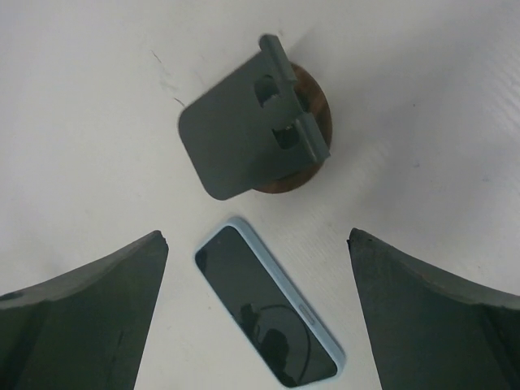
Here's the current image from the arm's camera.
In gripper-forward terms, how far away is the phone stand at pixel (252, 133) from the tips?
about 67 mm
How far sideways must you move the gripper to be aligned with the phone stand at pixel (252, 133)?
4 mm to the left
